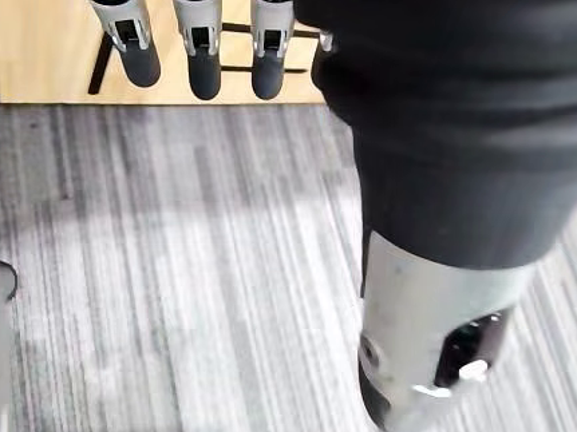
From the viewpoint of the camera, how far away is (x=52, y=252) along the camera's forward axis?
55.9cm

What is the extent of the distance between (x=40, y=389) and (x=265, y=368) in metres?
0.331

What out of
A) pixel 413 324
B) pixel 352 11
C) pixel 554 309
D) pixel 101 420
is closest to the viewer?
pixel 352 11

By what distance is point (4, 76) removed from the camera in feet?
1.626

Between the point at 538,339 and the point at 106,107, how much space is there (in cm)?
107.7

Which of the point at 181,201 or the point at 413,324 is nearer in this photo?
the point at 413,324

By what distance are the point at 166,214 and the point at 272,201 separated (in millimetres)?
203

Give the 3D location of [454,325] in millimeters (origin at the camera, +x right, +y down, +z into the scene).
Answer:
(34, 22, 90)

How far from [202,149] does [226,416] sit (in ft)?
1.440

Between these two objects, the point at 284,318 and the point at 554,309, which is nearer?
the point at 284,318

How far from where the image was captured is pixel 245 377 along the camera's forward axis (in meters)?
0.663

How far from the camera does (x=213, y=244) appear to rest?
68.8 centimetres

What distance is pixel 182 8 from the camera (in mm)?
148

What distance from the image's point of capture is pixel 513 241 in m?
0.076

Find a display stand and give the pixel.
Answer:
(47, 44)

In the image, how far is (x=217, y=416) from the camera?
627 mm

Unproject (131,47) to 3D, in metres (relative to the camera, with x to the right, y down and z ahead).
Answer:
(-0.060, -0.065, 0.146)

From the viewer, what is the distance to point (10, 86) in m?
0.515
